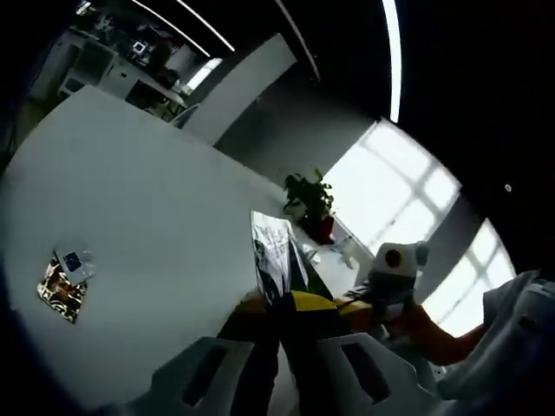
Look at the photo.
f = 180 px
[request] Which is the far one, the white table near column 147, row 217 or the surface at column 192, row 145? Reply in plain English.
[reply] Of the pair the white table near column 147, row 217 and the surface at column 192, row 145, the one farther out is the surface at column 192, row 145.
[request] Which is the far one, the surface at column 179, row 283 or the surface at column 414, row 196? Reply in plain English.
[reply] Of the pair the surface at column 179, row 283 and the surface at column 414, row 196, the one farther out is the surface at column 414, row 196.
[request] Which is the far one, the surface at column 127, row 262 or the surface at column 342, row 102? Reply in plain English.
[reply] Of the pair the surface at column 127, row 262 and the surface at column 342, row 102, the one farther out is the surface at column 342, row 102.
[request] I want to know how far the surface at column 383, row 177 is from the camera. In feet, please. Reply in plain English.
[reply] The surface at column 383, row 177 appears at a camera distance of 7.6 ft.
